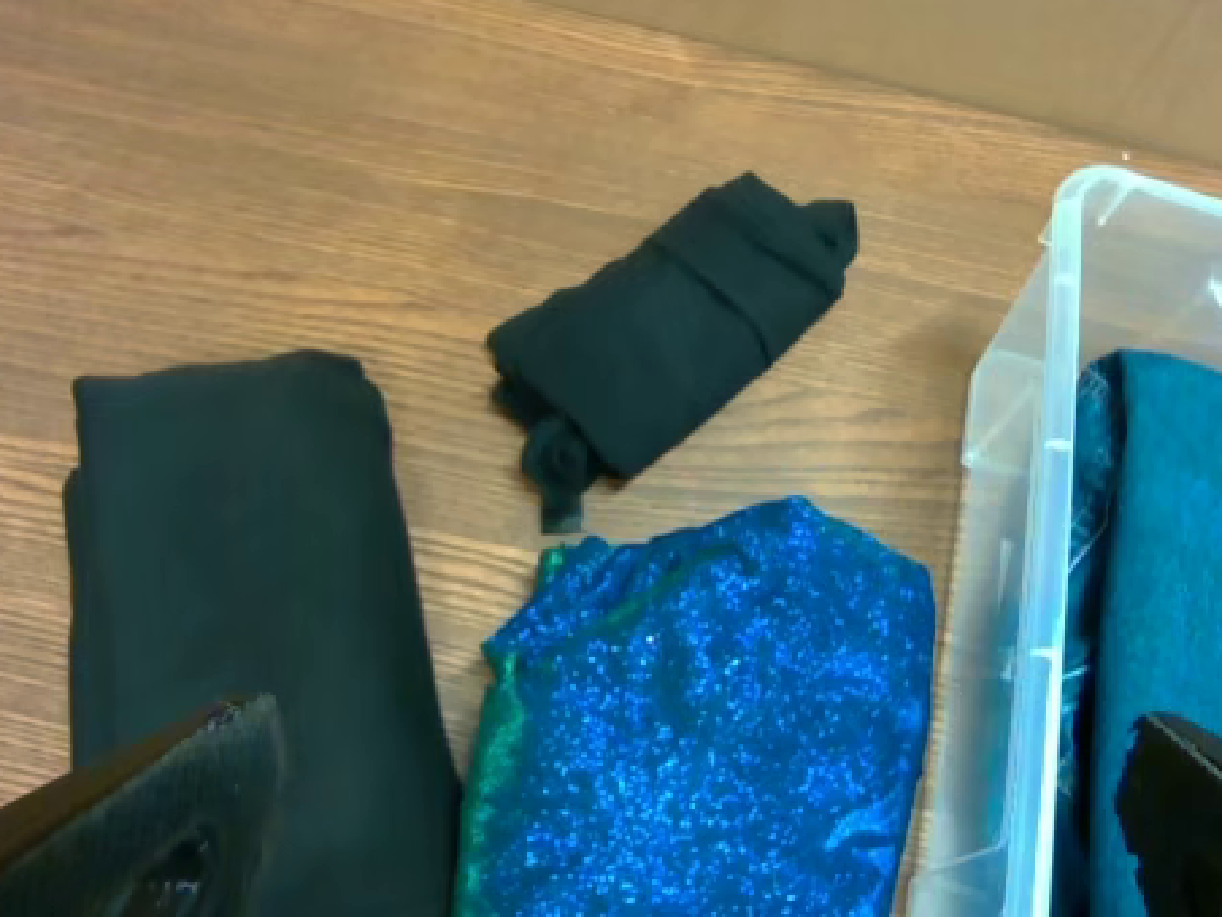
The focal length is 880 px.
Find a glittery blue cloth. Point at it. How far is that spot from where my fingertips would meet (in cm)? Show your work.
Where the fingertips would meet: at (690, 743), depth ≈ 9.5 cm
Glittery blue cloth: at (704, 729), depth ≈ 31.9 cm
Forward = object depth − fingertip depth = 31.9 − 9.5 = 22.4 cm
Right of the fingertips ≈ 0.3 cm
Down from the fingertips ≈ 7.4 cm
Distance = √(forward² + right² + down²) = √(22.4² + 0.3² + 7.4²) = 23.6 cm
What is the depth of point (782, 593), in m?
0.350
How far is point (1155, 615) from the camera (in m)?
0.358
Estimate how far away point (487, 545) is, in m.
0.411
